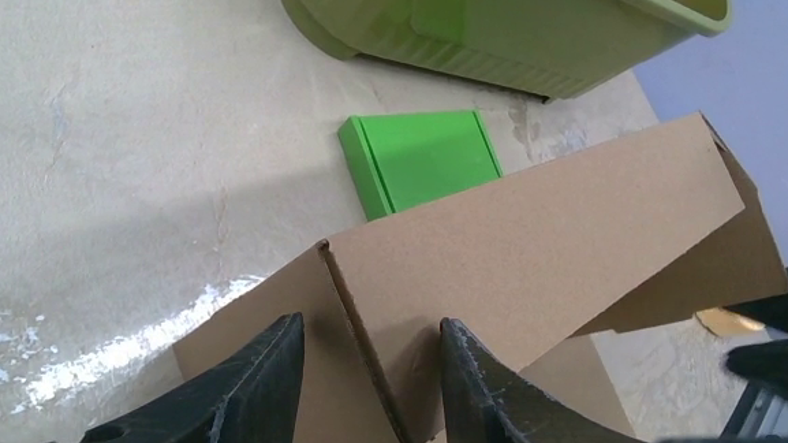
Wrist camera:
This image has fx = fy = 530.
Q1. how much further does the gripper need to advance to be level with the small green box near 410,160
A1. approx. 8.5 inches

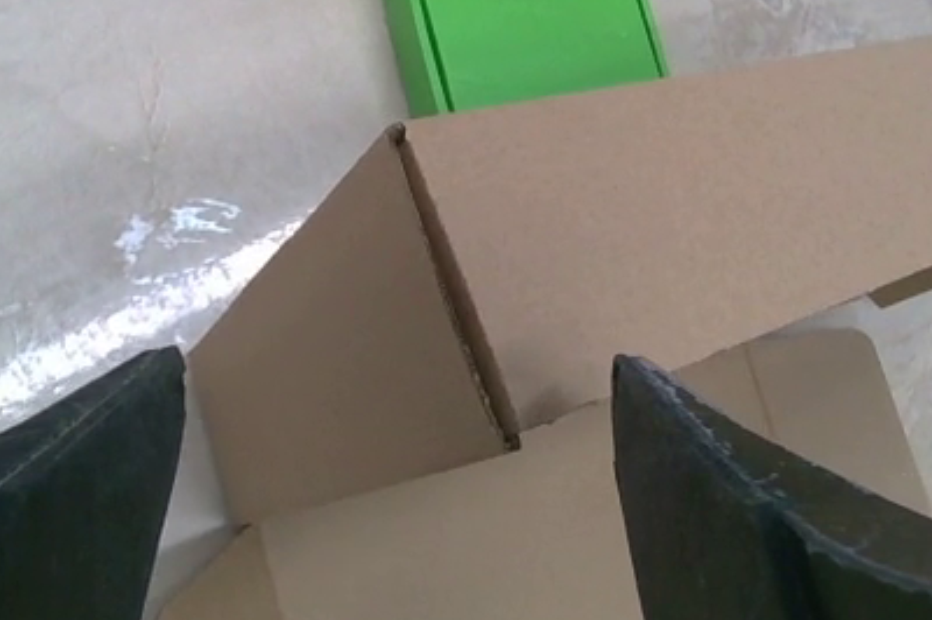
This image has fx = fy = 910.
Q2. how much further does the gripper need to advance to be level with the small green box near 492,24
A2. approx. 9.3 inches

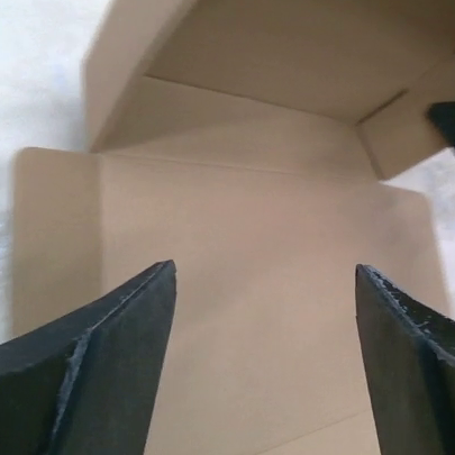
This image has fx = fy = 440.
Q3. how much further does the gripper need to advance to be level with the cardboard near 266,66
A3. approx. 7.7 inches

